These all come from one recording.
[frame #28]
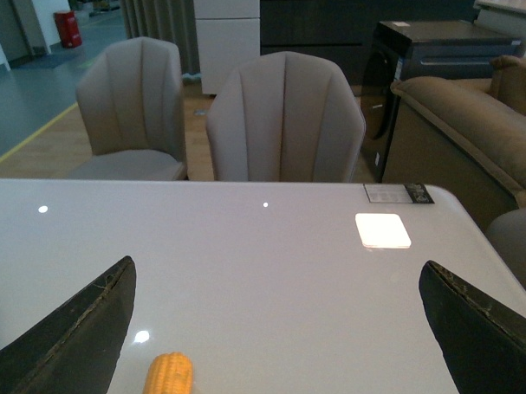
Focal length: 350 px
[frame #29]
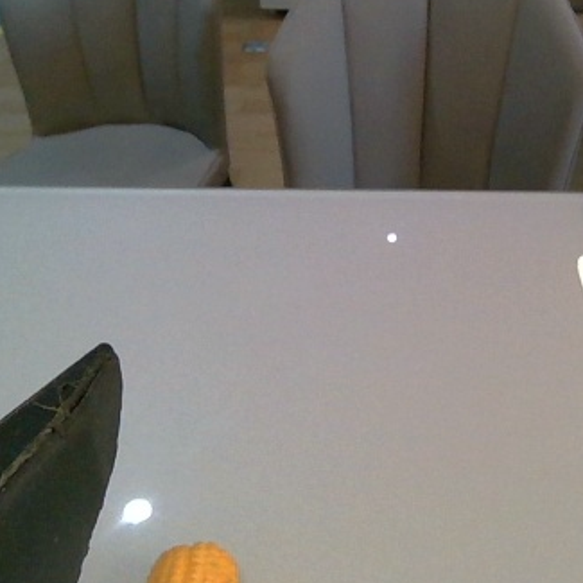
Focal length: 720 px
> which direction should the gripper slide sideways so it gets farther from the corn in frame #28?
right
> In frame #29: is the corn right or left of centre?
left
